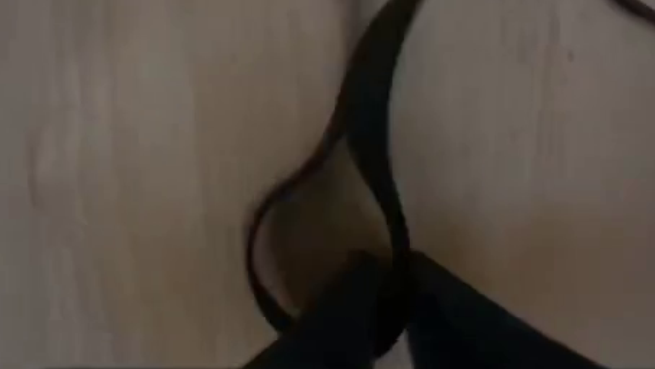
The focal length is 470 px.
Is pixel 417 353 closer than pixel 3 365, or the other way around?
pixel 417 353

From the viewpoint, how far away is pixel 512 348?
61 mm

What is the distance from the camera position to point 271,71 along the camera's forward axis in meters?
0.109

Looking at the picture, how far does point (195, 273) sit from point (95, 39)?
0.060m

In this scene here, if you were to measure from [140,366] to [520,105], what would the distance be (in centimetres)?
10.9

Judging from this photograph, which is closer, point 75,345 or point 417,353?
point 417,353

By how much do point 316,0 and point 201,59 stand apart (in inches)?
1.18

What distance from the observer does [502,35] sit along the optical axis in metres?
0.103

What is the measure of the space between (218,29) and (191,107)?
19 mm

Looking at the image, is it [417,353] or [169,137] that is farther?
[169,137]

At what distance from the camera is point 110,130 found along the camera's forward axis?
0.370 ft

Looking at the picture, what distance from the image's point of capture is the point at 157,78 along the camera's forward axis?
0.111 meters

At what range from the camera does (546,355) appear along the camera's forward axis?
59 millimetres

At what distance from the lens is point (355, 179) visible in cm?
10.6

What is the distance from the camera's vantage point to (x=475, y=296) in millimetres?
79

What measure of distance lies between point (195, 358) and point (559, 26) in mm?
115

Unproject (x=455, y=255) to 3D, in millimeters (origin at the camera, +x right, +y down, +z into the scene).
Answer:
(29, 16, 106)

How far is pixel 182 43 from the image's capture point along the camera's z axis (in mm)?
111

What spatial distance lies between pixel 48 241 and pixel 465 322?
10.0cm

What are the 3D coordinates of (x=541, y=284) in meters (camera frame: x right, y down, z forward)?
(0.050, 0.023, 0.105)

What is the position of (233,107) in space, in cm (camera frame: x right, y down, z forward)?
(-2.2, -1.8, 11.0)
